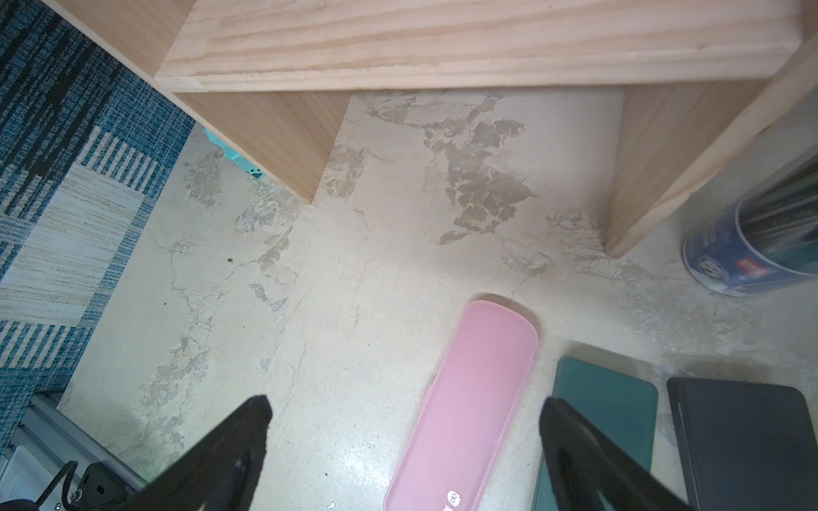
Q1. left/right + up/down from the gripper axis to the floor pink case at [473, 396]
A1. right by 6.7 cm / down by 16.0 cm

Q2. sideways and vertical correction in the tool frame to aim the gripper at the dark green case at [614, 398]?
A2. right by 17.4 cm / down by 11.9 cm

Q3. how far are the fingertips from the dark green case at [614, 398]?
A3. approx 23.4 cm

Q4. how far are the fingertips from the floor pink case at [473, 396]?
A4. approx 22.0 cm

